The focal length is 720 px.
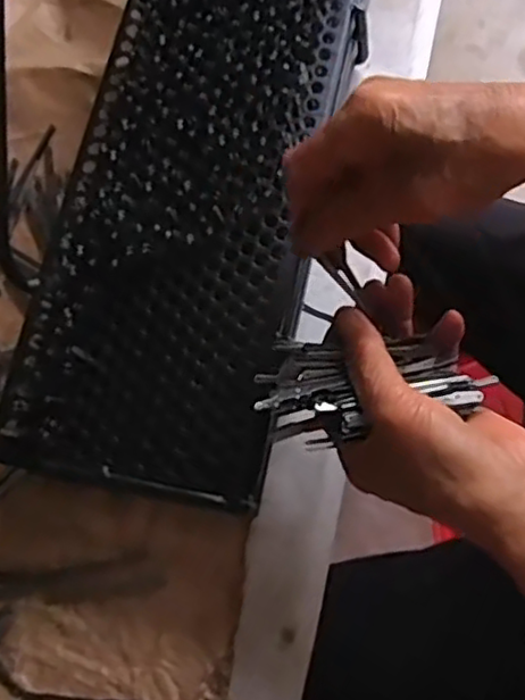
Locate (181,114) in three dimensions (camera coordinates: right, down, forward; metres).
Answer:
(-0.046, -0.138, 0.415)

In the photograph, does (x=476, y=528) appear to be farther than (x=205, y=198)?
No

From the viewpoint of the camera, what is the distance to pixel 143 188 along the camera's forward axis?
41.4 cm

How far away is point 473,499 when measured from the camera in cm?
30.0

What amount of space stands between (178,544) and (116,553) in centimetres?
3.6

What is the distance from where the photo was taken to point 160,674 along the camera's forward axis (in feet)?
1.48

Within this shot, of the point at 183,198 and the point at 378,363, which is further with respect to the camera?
the point at 183,198

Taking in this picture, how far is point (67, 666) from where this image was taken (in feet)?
1.50

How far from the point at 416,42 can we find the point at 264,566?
14.46 inches

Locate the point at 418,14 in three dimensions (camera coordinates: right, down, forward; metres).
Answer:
(0.114, -0.249, 0.495)

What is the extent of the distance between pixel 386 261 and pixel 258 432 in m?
0.12

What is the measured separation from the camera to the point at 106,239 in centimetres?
41.1

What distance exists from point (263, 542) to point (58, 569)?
12.0 centimetres

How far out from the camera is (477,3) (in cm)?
111.6

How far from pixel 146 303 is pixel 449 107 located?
206mm

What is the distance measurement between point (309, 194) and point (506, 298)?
0.26m

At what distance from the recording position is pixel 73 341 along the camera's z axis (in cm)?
41.6

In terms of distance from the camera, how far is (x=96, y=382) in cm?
41.9

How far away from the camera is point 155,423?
410 millimetres

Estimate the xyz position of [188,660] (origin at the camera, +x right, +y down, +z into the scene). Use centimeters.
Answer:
(-3.8, 17.2, 45.0)
